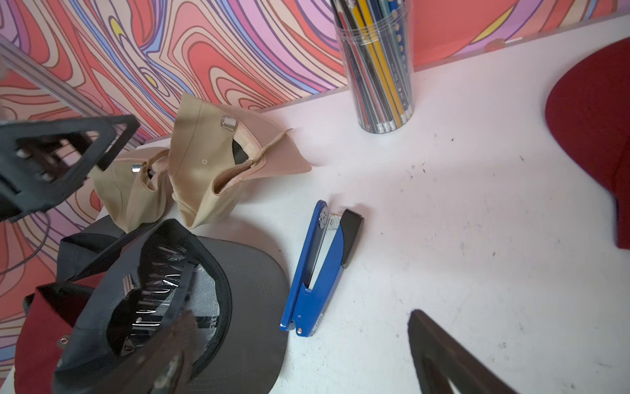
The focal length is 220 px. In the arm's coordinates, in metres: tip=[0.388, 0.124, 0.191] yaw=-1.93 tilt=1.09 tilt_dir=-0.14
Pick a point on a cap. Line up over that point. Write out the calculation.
Cap: pixel (230, 146)
Going straight down, the gripper lands at: (370, 340)
Offset right in the picture ≈ -0.175 m
Offset up in the picture ≈ 0.254 m
Picture right, in the arm's axes = (cos(yaw), sin(yaw)) = (cos(-1.93), sin(-1.93)) = (-0.352, -0.936)
Picture up, in the arm's axes = (-sin(yaw), cos(yaw)) = (0.936, -0.352)
Move = offset right × picture right + offset up × picture up = -0.175 × (-0.352, -0.936) + 0.254 × (0.936, -0.352) = (0.299, 0.074) m
New position = tip + move = (0.388, 0.124) + (0.299, 0.074) = (0.687, 0.198) m
Distance to move = √(0.299² + 0.074²) = 0.308 m
Lined up before moving (within 0.02 m)? 0.308 ≥ 0.02, so no
